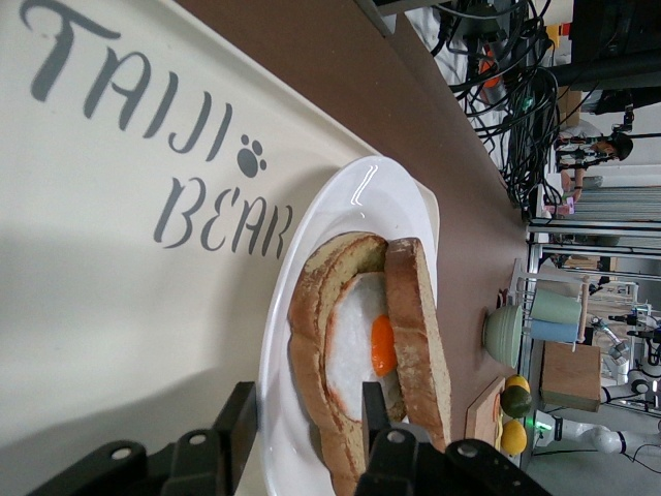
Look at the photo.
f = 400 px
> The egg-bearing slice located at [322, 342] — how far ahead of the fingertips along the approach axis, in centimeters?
2.4 cm
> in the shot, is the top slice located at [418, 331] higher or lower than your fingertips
higher
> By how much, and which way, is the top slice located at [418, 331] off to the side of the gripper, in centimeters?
right 5.4 cm
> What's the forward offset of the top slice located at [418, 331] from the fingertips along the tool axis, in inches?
1.7 in
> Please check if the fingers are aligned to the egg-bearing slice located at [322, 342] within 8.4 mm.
no
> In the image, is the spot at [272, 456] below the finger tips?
yes
